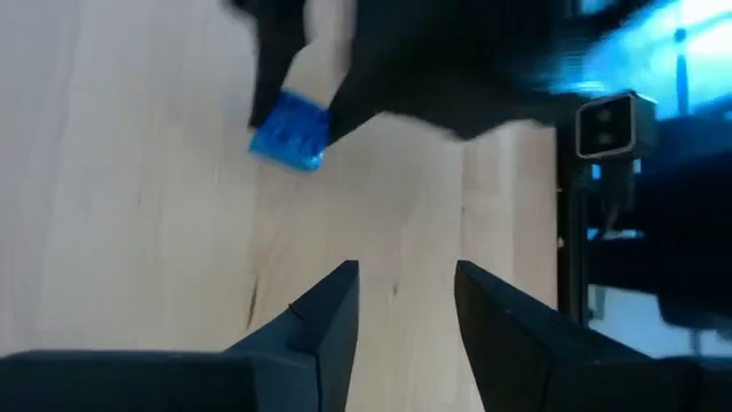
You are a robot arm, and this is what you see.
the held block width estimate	3.2cm
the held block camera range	18.5cm
